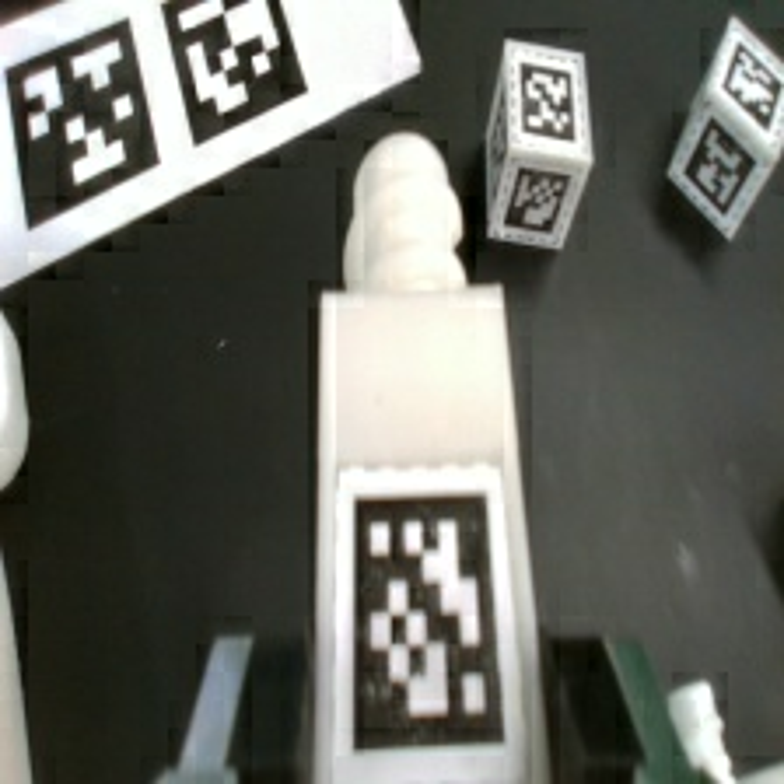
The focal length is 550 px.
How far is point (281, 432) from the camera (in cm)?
19.2
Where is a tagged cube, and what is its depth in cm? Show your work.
Location: (540, 152)
Edges: (488, 145), (589, 145)
Span in pixels = 589 - 488 = 101 px
Physical span ~ 3.9 cm
Distance = focal length * physical span / span in pixels = 550 * 3.9 / 101 = 21.2 cm
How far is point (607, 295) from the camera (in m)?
0.22
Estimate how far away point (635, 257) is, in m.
0.23
